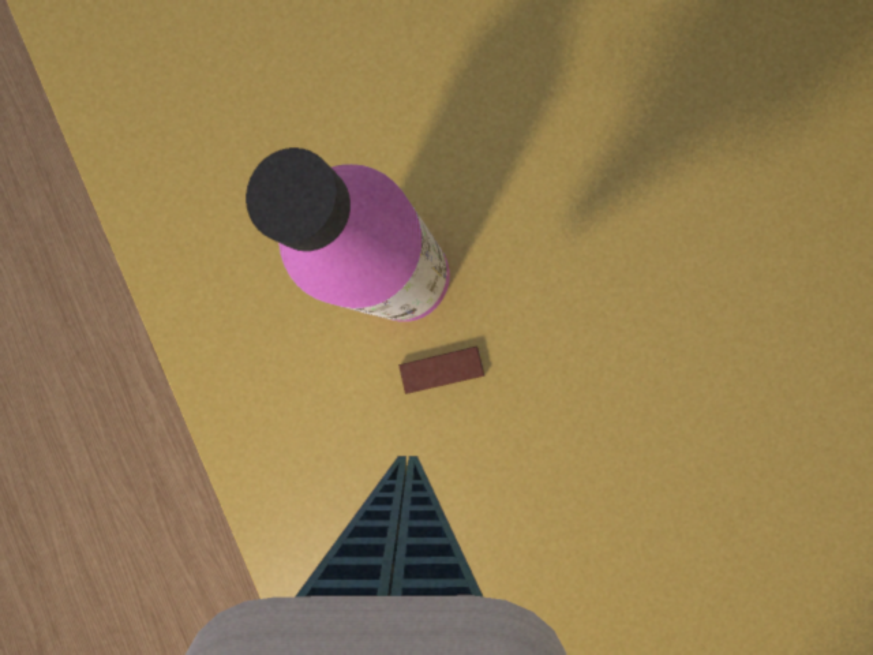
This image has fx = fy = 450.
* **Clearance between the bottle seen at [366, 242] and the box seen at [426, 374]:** 1 in
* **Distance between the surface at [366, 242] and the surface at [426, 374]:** 5 in
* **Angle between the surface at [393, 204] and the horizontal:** 62 deg
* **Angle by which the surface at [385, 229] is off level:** 62 deg
